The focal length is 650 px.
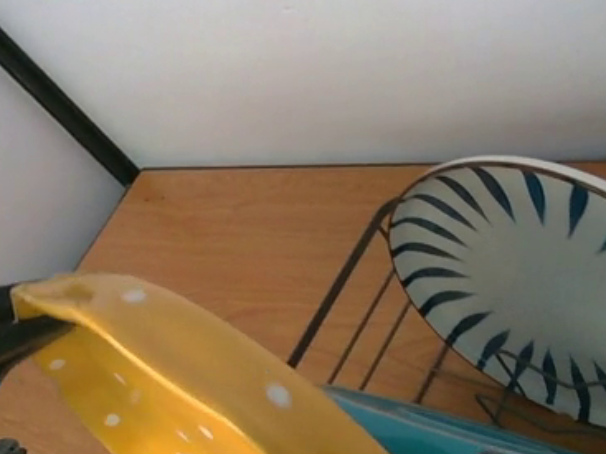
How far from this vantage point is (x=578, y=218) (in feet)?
1.072

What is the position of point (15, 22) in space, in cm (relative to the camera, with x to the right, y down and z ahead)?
(-35.8, -25.6, 78.0)

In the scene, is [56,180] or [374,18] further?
[56,180]

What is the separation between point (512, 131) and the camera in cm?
57.2

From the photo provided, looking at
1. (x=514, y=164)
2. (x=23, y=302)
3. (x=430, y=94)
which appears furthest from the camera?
(x=430, y=94)

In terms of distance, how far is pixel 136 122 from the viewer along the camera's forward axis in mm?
856

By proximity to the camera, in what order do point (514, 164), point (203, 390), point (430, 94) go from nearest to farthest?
point (203, 390), point (514, 164), point (430, 94)

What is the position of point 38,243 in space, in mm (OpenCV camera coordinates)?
(-381, 24, 898)

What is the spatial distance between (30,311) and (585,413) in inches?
13.87

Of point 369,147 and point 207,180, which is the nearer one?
point 369,147

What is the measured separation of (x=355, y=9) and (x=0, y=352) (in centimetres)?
41.9

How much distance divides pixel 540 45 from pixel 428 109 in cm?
12.5

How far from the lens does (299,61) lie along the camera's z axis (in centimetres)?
61.5

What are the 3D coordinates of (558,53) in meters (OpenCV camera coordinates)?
(0.183, -0.124, 0.488)

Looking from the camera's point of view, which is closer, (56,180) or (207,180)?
(207,180)

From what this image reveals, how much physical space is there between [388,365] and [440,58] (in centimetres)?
25.1

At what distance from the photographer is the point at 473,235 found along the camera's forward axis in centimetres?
38.7

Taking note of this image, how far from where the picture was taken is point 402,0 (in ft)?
1.667

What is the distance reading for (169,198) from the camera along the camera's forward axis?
2.795 feet

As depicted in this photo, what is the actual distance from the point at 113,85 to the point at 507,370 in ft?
1.922

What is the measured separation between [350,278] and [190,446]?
0.370 metres

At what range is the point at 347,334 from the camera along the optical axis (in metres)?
0.561

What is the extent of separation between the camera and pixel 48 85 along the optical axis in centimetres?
87.0
